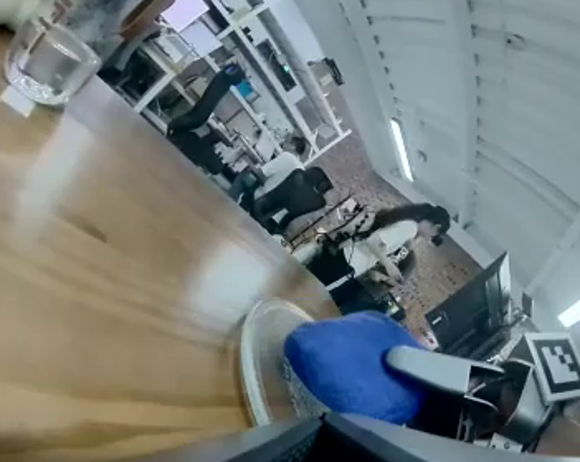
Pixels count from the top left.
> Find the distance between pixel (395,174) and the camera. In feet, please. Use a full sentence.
The z-distance from the camera to pixel (395,174) is 15 feet.
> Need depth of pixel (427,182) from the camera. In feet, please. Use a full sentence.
Pixel (427,182) is at a depth of 13 feet.
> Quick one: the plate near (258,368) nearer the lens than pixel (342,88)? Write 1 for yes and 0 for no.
1
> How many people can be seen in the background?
Two people
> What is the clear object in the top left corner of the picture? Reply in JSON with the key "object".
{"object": "glass container"}
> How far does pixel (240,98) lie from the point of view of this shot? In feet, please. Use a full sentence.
The range from the camera to pixel (240,98) is 8 feet.
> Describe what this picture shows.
A tilted view of a wooden table with a soft blue item over a clear round dish near a gripper, with people at work among desks, chairs and monitors in the room behind.
